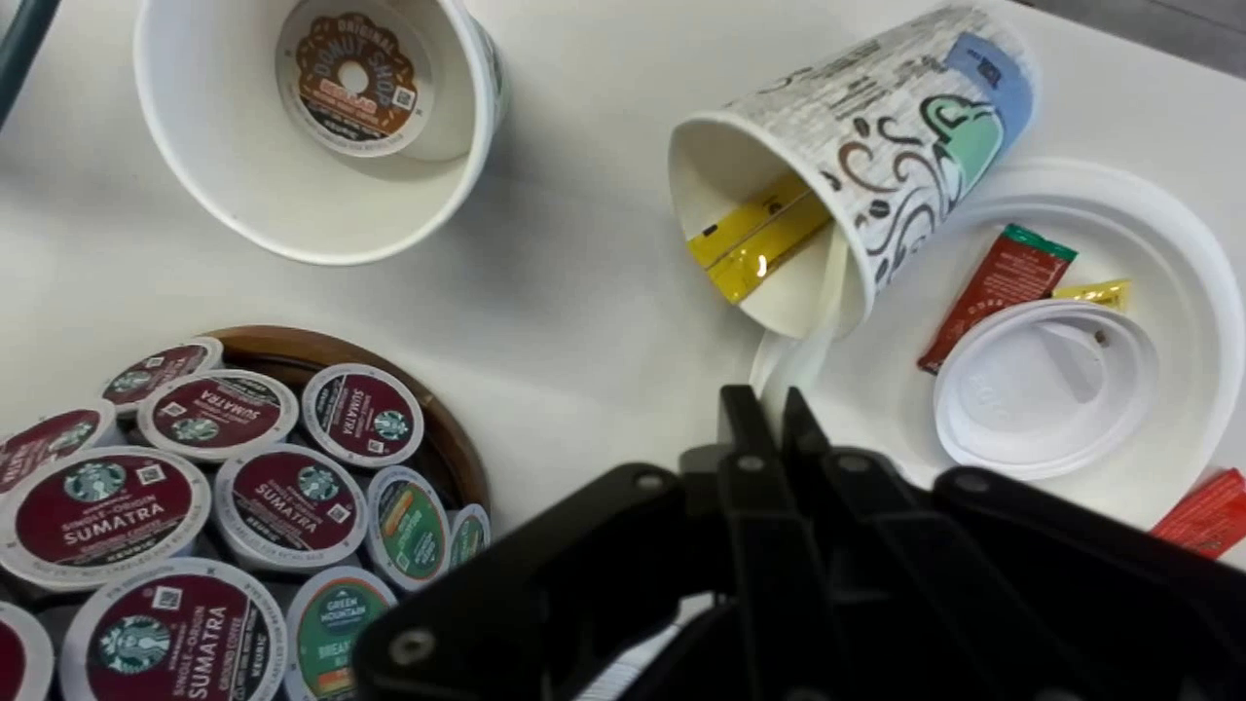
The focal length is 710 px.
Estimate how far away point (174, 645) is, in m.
0.179
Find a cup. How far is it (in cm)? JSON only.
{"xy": [331, 205], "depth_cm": 22.6}
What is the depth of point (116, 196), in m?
0.315
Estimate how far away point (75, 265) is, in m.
0.328
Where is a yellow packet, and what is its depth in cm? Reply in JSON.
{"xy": [1110, 293], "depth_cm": 31.4}
